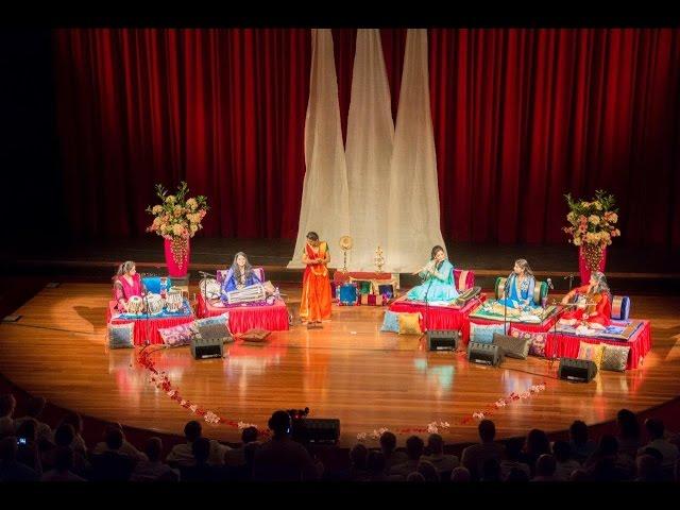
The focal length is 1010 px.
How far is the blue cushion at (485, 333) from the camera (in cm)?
1110.9
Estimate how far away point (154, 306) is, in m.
11.414
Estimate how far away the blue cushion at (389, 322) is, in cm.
1185.9
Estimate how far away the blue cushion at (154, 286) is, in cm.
1190.6
